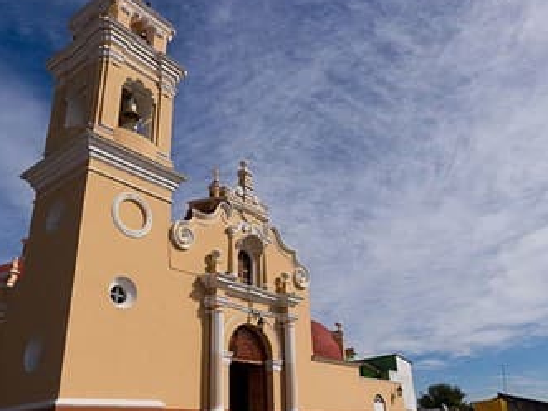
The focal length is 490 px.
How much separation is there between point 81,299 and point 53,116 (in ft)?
24.0

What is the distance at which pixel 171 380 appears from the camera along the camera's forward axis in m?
13.5

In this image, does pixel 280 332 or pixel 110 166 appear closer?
pixel 110 166

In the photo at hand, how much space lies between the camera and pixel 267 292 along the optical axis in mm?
17103

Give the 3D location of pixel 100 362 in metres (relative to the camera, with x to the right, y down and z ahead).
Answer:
(-4.10, 3.74, 12.13)

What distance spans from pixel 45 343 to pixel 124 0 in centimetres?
1107

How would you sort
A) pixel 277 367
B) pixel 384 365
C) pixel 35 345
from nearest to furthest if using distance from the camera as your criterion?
pixel 35 345 → pixel 277 367 → pixel 384 365

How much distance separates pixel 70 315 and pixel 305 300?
8.94 meters

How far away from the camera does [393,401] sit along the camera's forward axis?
20.7 m

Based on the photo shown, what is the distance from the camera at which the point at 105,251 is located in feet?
43.6

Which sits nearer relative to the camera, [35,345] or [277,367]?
[35,345]

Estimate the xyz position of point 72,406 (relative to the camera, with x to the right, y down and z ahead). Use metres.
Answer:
(-4.42, 4.45, 11.27)

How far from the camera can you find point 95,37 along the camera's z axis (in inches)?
629

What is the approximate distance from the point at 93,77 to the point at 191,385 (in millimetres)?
9571

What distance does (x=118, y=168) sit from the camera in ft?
47.3

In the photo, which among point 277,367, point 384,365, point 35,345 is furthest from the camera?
point 384,365

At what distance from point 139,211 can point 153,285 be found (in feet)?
7.21

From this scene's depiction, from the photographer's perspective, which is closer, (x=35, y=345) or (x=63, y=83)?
(x=35, y=345)

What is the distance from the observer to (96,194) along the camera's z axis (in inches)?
539

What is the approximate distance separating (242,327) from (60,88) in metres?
9.97

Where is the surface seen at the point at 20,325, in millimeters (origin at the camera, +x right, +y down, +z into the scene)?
(-6568, 3153, 13502)

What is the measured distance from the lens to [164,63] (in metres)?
17.2

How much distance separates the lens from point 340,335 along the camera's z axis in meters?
27.3
